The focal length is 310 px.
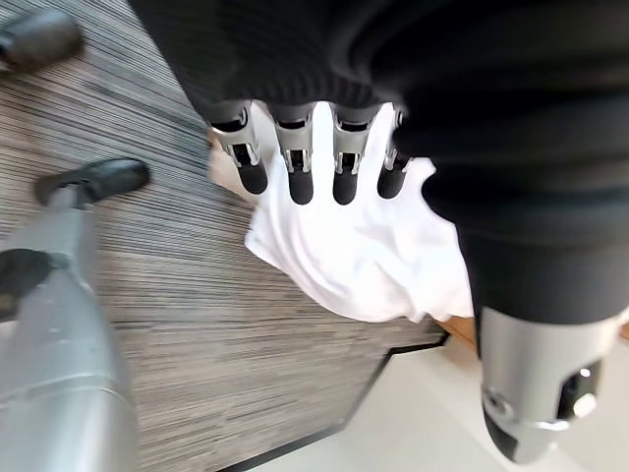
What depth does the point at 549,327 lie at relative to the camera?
7.3 centimetres

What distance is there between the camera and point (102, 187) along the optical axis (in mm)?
523

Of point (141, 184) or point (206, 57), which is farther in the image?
point (141, 184)

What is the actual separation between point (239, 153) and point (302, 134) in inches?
1.14

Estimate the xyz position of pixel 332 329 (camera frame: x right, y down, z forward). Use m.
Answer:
(0.043, 0.280, 1.149)

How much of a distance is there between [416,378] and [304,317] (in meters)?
0.730

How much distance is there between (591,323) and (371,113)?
89mm

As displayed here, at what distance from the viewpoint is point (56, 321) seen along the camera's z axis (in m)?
0.258

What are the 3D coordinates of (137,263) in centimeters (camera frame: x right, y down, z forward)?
(-38.8, 1.7, 65.3)

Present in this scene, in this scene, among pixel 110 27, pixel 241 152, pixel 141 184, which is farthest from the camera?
pixel 141 184

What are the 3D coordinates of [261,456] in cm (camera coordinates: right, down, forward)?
(-25.4, 86.4, 132.8)

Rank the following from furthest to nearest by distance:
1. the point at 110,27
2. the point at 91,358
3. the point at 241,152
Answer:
1. the point at 110,27
2. the point at 91,358
3. the point at 241,152

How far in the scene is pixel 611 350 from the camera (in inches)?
52.25

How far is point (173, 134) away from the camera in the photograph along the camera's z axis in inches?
22.27

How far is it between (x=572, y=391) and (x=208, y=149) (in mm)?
648

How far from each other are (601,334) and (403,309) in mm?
281

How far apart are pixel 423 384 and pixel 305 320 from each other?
727 mm

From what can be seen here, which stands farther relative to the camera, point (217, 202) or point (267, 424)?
point (267, 424)

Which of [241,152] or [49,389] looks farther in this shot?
[49,389]

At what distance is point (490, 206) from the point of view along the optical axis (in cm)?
6.3

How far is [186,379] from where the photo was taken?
2.914 ft

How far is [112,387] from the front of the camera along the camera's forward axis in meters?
0.230

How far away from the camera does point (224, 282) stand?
2.596 ft
